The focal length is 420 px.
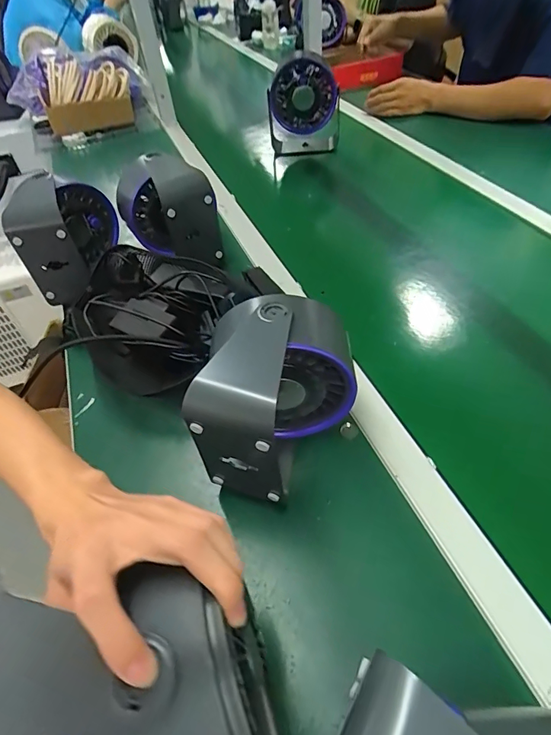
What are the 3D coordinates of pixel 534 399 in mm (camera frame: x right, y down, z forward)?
(294, 37, 477)

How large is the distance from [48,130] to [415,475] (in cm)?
121.5

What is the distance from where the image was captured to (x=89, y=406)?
50.8cm

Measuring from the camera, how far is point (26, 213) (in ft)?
1.772

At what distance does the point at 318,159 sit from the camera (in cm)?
100.0

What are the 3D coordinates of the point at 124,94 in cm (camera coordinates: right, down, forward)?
(-37.4, -67.6, 104.0)

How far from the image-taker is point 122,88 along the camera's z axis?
103.6 cm

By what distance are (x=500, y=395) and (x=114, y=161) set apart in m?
1.069

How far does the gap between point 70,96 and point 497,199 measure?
39.37 inches

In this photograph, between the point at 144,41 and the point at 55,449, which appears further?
the point at 144,41

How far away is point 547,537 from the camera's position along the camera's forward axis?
1.423ft

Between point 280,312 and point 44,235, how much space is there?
376 mm

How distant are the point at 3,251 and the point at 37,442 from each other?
1.251 meters

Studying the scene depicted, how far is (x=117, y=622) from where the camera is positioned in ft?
0.592

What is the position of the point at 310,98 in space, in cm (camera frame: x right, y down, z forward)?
(7.5, -57.3, 89.4)

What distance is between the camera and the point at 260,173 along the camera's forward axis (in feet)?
5.267

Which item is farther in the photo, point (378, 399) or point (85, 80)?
point (85, 80)

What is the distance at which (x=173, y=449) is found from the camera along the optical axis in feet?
1.586

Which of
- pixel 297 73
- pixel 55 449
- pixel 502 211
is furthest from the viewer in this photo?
pixel 297 73

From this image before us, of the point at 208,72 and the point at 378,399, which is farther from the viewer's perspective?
the point at 208,72

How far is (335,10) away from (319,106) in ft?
1.734

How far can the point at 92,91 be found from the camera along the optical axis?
102.3 centimetres

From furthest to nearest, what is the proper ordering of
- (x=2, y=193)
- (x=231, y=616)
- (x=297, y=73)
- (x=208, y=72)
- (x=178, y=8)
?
(x=208, y=72) > (x=178, y=8) > (x=2, y=193) > (x=297, y=73) > (x=231, y=616)
